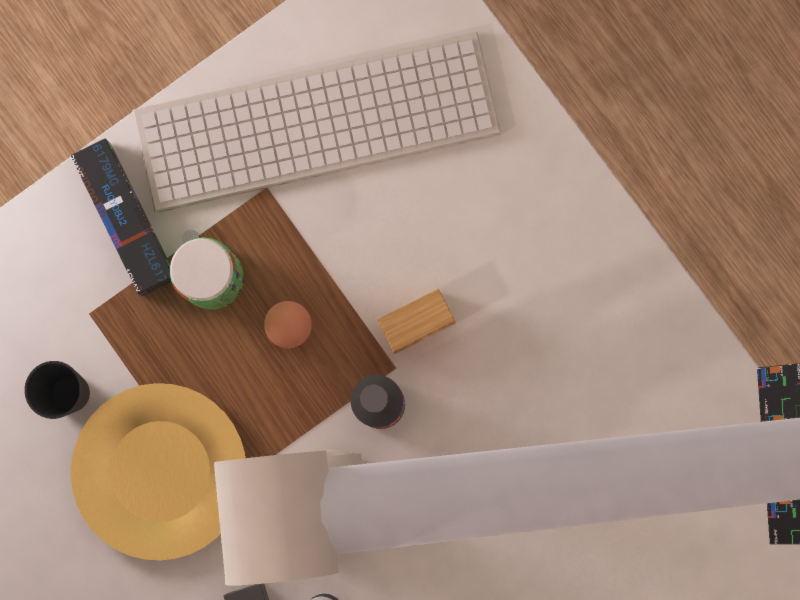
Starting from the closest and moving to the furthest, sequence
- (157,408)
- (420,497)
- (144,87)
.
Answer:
(420,497) → (157,408) → (144,87)

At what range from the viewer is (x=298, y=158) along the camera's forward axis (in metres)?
2.440

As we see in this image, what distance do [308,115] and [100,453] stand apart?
1.582 ft

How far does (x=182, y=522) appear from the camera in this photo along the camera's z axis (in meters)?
2.417

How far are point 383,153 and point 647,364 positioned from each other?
41.1 cm

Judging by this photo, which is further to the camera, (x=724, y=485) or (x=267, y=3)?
(x=267, y=3)

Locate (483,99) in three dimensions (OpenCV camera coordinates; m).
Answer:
(0.102, -0.245, 2.444)

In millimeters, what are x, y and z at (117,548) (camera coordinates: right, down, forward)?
(-340, 299, 2407)

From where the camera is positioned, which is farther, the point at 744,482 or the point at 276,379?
the point at 276,379

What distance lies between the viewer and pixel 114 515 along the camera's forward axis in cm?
241.7

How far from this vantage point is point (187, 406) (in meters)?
2.423

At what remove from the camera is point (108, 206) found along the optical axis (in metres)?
2.416

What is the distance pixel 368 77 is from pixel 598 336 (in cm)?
42.3

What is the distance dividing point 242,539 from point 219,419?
2.606ft

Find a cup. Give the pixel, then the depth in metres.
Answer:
[55, 390], 2.437 metres

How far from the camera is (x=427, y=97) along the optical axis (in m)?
2.443

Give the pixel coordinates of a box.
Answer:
(123,216)

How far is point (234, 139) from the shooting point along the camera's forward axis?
8.029 feet

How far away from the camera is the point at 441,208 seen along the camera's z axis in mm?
2448
